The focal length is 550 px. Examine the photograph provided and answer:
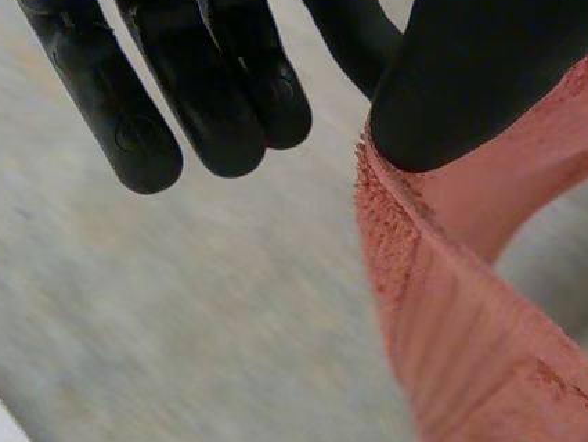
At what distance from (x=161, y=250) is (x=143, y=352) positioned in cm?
10.3

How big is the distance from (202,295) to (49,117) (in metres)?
0.25

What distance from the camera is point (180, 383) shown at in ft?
1.80

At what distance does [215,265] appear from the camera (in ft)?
1.82

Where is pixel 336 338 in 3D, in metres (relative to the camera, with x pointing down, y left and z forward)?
(0.118, -0.043, 0.557)

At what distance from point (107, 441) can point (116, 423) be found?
2.0 centimetres

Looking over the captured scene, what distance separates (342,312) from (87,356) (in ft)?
0.84

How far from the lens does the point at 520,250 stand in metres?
0.57

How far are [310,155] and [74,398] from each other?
13.29 inches

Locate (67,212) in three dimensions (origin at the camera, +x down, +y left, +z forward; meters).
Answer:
(-0.009, 0.231, 0.553)

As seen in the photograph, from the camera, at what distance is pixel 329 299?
22.00 inches

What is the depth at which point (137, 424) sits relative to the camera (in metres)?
0.55

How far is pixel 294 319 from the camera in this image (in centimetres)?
55.6

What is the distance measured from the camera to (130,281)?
0.55 metres

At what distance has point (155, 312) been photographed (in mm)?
550

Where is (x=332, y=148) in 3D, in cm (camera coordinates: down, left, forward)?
(-7.5, -4.0, 56.2)

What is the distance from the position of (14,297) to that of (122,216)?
132mm

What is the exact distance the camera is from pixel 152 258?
0.55 metres
